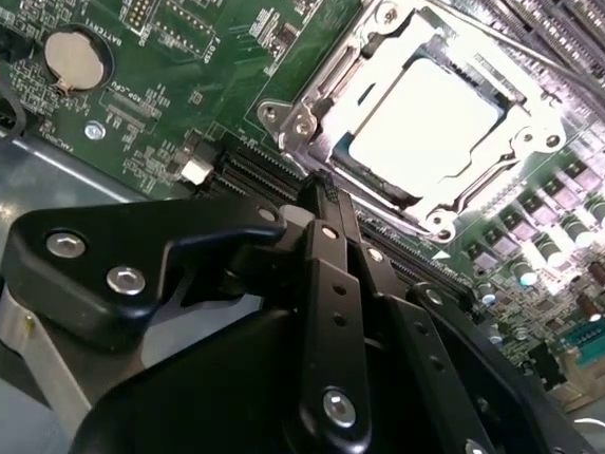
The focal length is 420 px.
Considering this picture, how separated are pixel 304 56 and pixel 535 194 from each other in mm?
113

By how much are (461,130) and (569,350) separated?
0.509 ft

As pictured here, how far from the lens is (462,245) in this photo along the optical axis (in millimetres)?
194

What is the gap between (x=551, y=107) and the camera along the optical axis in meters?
0.154

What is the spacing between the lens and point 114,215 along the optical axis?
87 millimetres

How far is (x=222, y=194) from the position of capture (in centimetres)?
17.6

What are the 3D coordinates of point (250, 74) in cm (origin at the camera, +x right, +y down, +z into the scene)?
(-1.9, -5.5, 15.1)

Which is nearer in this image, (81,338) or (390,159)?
(81,338)

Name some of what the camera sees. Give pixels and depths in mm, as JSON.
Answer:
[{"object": "motherboard socket", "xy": [296, 118], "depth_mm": 155}, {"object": "cpu", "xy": [427, 125], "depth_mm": 152}]

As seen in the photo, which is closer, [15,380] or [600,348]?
[15,380]

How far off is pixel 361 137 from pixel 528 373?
0.179m

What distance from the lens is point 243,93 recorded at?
155 mm

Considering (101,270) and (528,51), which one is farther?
(528,51)

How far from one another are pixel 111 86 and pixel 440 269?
16.3 centimetres

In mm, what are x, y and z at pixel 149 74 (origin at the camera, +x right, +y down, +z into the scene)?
(-56, -56, 152)

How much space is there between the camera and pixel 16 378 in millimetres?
81

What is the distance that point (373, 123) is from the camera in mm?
153

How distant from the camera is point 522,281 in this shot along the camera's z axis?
0.195 metres
